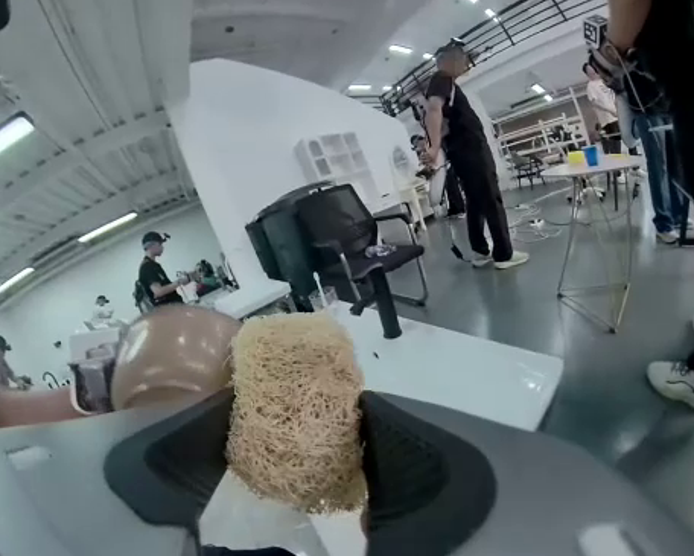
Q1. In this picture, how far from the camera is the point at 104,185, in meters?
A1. 2.077 m

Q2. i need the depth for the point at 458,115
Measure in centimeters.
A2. 134.4 cm

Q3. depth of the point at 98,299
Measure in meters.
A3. 2.863 m

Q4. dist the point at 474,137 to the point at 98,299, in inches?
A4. 235.2 in

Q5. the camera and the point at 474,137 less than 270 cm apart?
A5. Yes

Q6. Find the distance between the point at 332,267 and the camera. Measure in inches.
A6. 60.7 in

